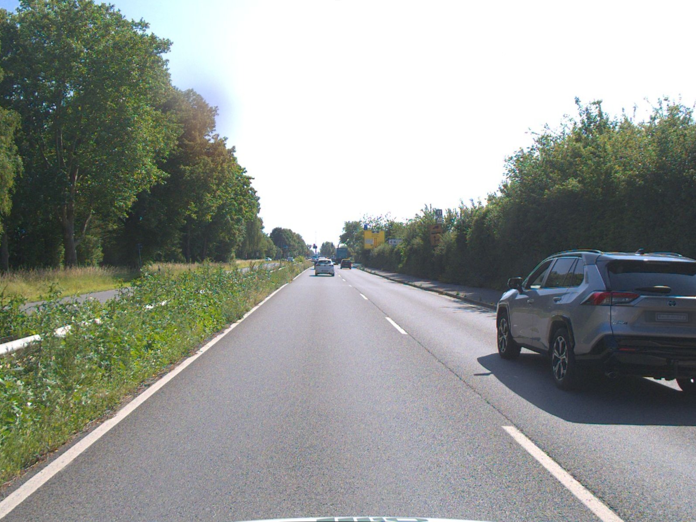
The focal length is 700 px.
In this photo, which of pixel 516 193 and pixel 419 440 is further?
pixel 516 193

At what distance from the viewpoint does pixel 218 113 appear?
66849 mm

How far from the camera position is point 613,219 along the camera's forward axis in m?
21.3

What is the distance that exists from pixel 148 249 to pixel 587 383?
53.3m

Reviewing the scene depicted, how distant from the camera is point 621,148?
20994 millimetres

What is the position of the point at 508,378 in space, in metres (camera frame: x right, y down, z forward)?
(2.10, 1.46, 9.27)

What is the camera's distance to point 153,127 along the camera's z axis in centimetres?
4710

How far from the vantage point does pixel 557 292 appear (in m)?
9.19

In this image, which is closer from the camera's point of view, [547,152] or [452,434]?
[452,434]

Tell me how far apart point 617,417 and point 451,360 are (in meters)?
3.91

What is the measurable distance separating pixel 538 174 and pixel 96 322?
21032mm

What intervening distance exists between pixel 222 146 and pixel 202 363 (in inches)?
2208

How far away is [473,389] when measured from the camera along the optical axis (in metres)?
8.31

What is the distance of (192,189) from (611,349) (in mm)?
49907

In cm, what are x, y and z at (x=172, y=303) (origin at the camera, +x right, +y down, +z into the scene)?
(-319, 74, 1275)

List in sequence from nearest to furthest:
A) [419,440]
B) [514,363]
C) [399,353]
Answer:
[419,440] → [514,363] → [399,353]

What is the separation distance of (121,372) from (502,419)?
13.4 ft

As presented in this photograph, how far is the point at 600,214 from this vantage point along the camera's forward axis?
72.7ft

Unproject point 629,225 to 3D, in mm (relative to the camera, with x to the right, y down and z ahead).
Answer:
(7946, -970, 20005)

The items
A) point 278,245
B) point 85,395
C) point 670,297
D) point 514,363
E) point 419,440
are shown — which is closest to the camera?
point 419,440

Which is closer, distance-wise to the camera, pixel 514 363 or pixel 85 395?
pixel 85 395

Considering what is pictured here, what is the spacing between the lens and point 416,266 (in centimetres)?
5668

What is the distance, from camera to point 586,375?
799 centimetres
